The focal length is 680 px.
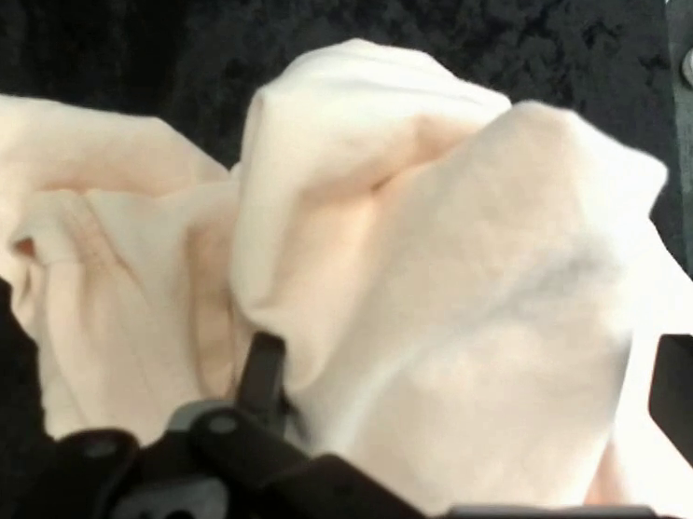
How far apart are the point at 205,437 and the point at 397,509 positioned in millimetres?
38

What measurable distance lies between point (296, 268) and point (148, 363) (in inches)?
1.56

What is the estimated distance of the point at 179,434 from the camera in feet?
0.384

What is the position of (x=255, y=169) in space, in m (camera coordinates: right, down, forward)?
(-0.021, -0.021, 0.159)

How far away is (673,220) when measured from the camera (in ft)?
0.958

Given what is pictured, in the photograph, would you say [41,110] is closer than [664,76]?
Yes

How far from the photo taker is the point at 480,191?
0.143 meters

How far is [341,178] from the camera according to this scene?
15.9 centimetres

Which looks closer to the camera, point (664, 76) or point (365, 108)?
point (365, 108)

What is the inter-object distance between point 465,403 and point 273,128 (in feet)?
0.248

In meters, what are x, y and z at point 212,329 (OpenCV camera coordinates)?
(-0.032, 0.017, 0.163)

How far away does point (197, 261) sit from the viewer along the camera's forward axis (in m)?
0.164

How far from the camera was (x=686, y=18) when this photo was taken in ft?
5.057

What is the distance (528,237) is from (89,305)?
0.098m

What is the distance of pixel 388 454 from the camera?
150mm

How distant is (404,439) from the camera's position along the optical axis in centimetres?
15.0

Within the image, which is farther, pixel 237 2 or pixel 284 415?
pixel 237 2

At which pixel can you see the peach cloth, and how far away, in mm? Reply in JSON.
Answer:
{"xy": [450, 315], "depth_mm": 144}
